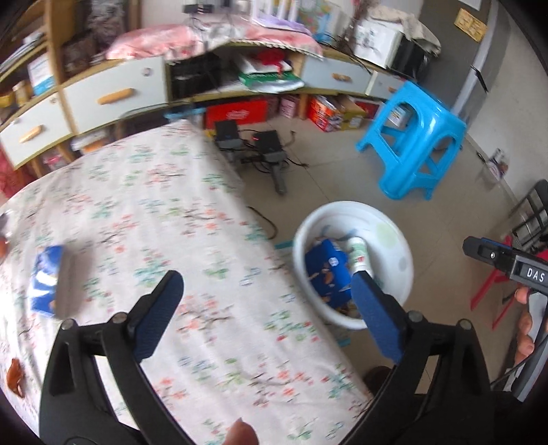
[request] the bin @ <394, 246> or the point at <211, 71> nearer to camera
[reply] the bin @ <394, 246>
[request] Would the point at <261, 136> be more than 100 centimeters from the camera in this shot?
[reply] no
